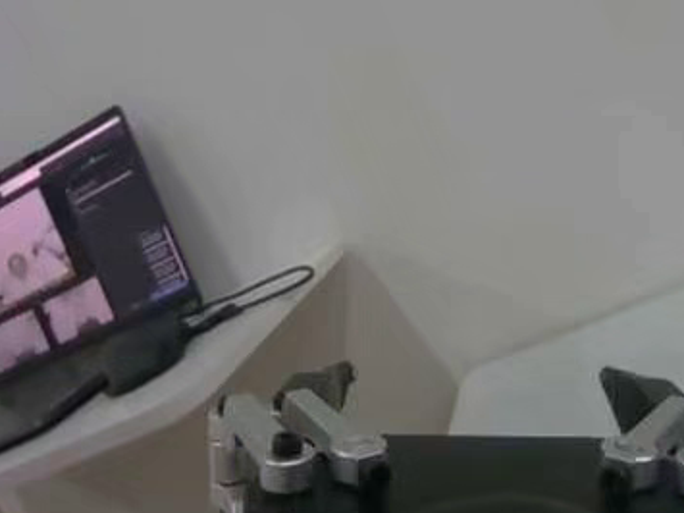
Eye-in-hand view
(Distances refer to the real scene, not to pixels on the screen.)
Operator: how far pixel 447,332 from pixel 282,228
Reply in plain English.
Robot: The distance of pixel 447,332 from pixel 282,228 is about 9.0 inches.
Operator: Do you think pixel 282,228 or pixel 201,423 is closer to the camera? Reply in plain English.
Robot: Between pixel 282,228 and pixel 201,423, the one more in the foreground is pixel 282,228.
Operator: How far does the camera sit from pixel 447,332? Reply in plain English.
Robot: The camera sees pixel 447,332 at a depth of 29.1 inches.
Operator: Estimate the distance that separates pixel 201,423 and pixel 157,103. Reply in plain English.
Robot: Straight-line distance, pixel 201,423 to pixel 157,103: 16.2 inches.
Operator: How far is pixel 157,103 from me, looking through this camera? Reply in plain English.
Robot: The picture puts pixel 157,103 at a depth of 30.4 inches.
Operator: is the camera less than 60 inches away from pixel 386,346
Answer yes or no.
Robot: yes
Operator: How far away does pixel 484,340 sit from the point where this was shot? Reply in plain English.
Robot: The distance between the lens and pixel 484,340 is 28.7 inches.
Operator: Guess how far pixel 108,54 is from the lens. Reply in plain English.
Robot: Pixel 108,54 sits 30.5 inches from the camera.
